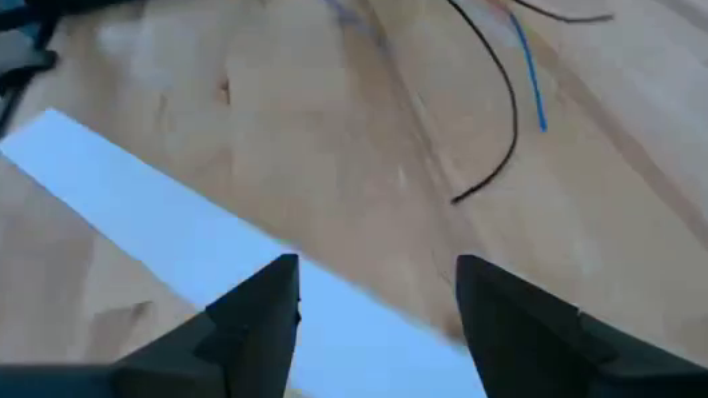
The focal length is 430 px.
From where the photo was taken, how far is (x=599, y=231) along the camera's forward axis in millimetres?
212

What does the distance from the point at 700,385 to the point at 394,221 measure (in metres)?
0.188

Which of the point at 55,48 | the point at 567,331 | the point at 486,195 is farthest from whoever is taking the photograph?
the point at 55,48

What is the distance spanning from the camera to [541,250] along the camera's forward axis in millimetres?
210

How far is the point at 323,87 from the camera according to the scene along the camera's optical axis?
1.018 feet

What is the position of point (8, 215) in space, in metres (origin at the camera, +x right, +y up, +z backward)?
(-0.223, -0.011, -0.270)

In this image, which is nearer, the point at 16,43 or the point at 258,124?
the point at 258,124

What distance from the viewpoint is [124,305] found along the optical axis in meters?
0.219

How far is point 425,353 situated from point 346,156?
12.6 cm

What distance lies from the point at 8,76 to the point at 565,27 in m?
0.471

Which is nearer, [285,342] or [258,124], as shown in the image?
[285,342]

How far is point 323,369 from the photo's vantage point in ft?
0.612

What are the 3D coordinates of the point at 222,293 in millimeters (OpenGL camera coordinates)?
(-66, -47, -216)

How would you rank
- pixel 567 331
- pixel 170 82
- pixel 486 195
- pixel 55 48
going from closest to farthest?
pixel 567 331, pixel 486 195, pixel 170 82, pixel 55 48

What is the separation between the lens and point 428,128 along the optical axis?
0.271 metres

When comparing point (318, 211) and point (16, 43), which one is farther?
point (16, 43)

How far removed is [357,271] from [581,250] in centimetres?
10.7

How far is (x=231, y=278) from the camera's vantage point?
8.70 inches

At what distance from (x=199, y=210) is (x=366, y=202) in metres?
0.099

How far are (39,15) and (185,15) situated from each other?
0.173 metres

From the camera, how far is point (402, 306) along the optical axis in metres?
0.201

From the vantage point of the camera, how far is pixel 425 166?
252mm

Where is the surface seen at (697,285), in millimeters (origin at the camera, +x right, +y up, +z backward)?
(148, -37, -190)
